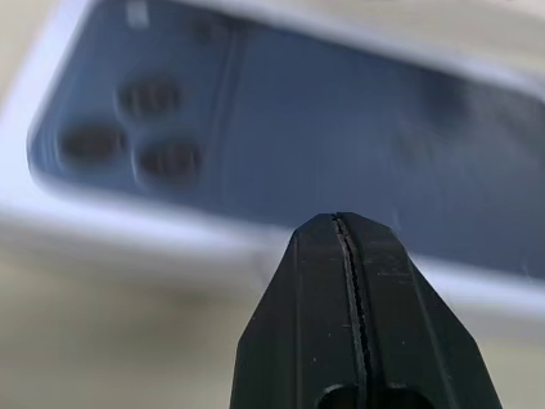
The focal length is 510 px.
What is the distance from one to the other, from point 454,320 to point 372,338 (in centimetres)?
1.2

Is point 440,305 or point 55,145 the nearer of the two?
point 440,305

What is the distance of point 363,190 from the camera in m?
0.130

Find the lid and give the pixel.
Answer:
(302,144)

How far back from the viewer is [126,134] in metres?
0.125

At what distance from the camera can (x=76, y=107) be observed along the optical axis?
0.125 metres

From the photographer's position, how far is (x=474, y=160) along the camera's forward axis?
14.7cm

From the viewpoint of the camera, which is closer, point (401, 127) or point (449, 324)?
point (449, 324)

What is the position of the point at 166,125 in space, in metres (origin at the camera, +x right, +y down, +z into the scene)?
(-0.027, -0.020, 0.128)

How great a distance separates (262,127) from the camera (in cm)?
13.2

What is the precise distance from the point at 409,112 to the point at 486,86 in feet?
0.133

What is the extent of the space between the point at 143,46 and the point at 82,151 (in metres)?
0.037

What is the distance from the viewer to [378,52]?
6.18 inches

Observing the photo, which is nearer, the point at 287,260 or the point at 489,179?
the point at 287,260

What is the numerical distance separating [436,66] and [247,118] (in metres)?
0.070

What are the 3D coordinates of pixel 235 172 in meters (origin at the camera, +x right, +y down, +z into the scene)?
(-0.009, -0.008, 0.125)

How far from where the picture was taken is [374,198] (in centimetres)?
12.9

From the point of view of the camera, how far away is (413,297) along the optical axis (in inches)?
2.68
